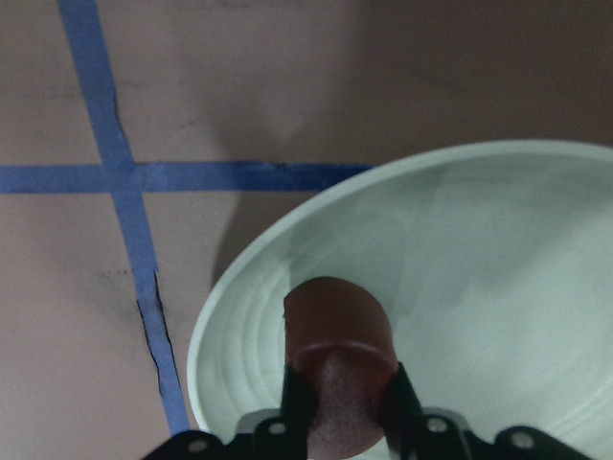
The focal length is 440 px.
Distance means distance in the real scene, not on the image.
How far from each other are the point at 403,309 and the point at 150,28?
0.408 feet

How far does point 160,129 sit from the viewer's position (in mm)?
135

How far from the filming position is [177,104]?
0.429 feet

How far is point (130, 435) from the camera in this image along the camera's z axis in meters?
0.219

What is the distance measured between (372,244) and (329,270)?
0.017 m

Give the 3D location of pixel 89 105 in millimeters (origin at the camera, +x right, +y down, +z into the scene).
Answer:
(-65, -37, 131)

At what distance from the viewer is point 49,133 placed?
0.445ft

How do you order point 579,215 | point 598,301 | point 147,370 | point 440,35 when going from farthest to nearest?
point 147,370 → point 598,301 → point 579,215 → point 440,35

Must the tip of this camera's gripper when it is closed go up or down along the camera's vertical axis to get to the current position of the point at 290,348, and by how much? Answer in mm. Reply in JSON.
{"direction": "up", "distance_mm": 22}

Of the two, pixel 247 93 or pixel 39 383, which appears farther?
pixel 39 383

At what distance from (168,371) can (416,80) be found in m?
0.154

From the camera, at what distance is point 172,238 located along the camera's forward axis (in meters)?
0.156

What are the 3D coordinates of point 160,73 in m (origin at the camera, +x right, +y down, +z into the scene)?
(-0.042, -0.045, 0.126)

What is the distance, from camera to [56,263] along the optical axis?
16.2 centimetres

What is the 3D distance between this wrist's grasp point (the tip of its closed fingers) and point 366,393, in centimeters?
2.9

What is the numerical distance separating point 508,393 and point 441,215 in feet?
0.341

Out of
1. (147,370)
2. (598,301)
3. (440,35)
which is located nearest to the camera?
(440,35)

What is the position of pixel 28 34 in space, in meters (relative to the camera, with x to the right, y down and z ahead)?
(-0.076, -0.054, 0.120)

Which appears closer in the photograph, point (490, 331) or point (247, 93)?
point (247, 93)

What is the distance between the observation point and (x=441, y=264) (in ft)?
0.511

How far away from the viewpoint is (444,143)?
0.137m

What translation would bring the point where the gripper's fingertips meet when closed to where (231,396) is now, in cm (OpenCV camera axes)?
(-4.3, 0.8, 1.6)

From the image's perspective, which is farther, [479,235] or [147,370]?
[147,370]

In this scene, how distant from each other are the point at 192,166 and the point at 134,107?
24 mm

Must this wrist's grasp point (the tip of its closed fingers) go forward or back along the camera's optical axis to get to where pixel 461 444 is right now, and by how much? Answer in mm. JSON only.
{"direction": "back", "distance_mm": 55}

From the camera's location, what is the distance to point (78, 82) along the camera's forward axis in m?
0.127
